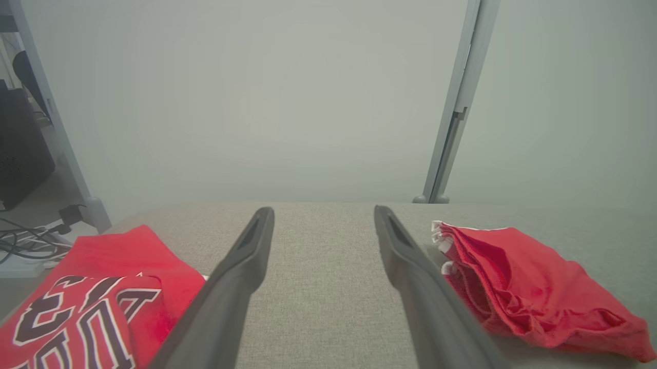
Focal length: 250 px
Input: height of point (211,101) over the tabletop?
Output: 14.0 cm
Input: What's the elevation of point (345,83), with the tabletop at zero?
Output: 19.0 cm
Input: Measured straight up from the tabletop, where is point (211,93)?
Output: 15.8 cm
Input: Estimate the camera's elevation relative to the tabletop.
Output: 20.7 cm
